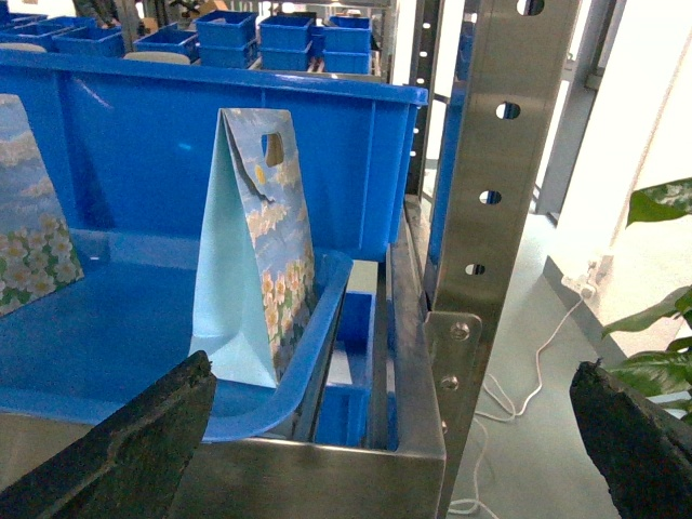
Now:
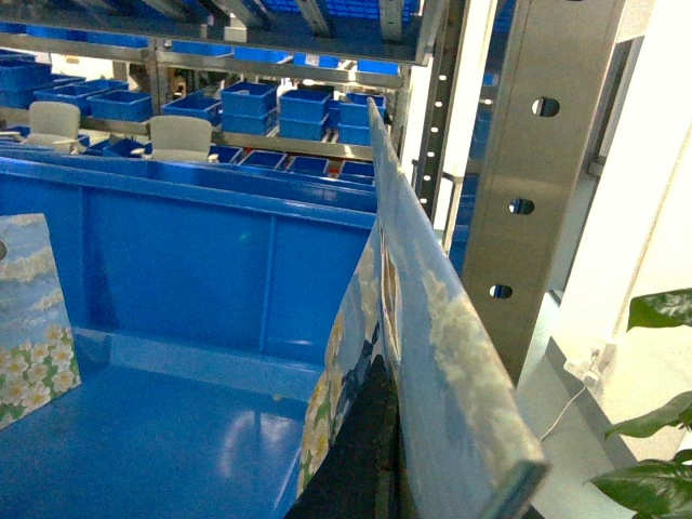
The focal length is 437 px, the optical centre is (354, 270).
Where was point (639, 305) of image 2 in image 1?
[639, 198]
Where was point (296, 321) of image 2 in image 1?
hidden
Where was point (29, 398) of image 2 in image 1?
[34, 285]
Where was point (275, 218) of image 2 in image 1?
[263, 95]
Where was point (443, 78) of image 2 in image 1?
out of view
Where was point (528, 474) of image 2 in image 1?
on the gripper
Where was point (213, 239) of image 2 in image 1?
[201, 123]
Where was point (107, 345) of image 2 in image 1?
[106, 245]
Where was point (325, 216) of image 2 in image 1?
[316, 88]
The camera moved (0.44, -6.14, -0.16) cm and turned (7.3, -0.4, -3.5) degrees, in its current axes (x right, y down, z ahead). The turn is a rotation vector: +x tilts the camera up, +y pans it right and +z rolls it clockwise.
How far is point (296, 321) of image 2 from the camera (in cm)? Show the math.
In image 1: hidden, so can't triangulate
Depth: about 42.3 cm
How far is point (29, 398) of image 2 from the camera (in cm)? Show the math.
In image 1: (34, 285)
Lens distortion: small
Corrected for the turn = (34, 285) rotated by (-7.3, 0.4, 3.5) degrees = (34, 321)
Disparity in y = 321 - 398 = -77 px
Pixels from centre = 321 - 270 = 51 px
Depth = (focal length * move down - pixels from centre * move ahead) / disparity = (437 * (-6.14) - 51 * (-0.16)) / (-77) = (-2683.18 - (-8.16)) / (-77) = -2675.02 / (-77) = 34.7 cm
